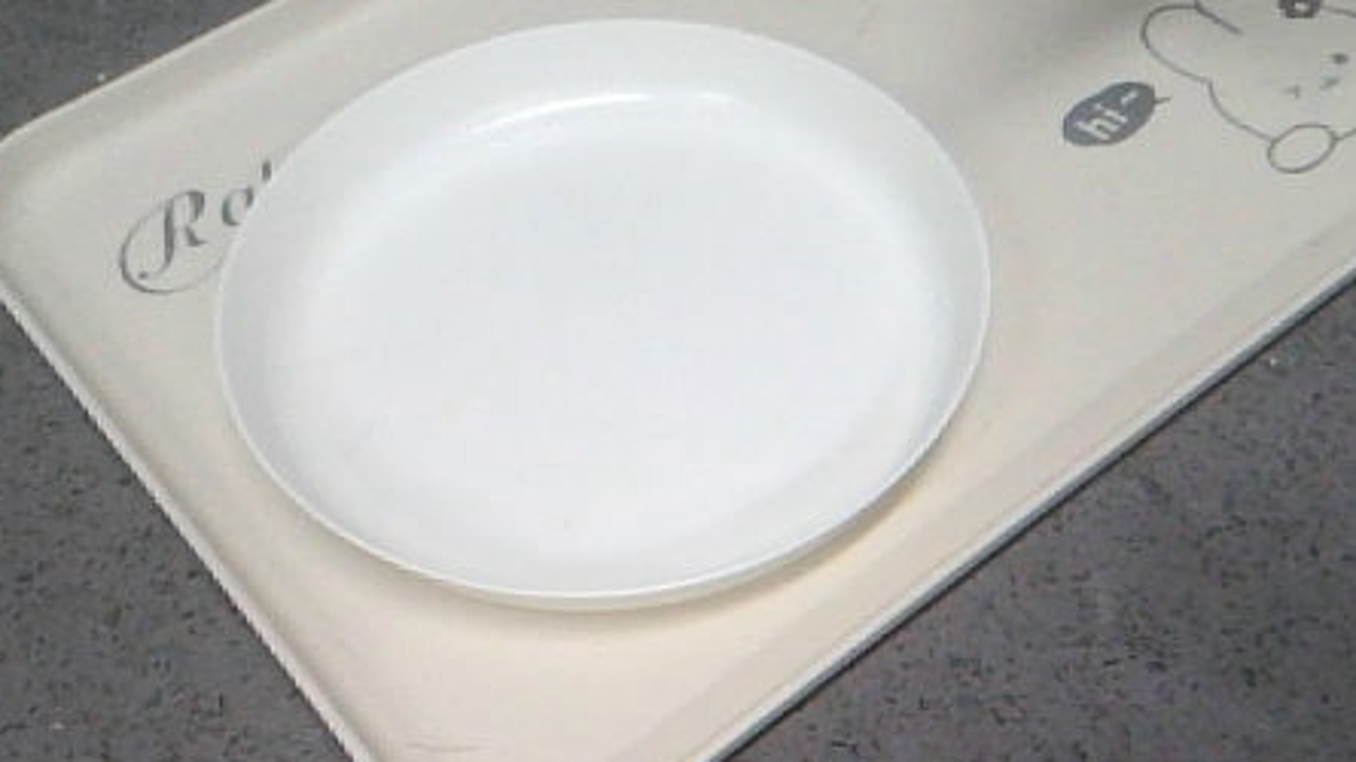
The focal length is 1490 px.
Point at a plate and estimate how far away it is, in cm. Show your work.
Position in the image: (617, 300)
Edges: (220, 313), (985, 313)
Size in pixels = 985 - 220 = 765 px
Real size ≈ 18.2 cm
Depth = focal length × real size / size in pixels = 1490 × 18.2 / 765 = 35.4 cm
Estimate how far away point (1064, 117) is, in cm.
40.5
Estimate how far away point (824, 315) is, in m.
0.369
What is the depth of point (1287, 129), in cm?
39.8
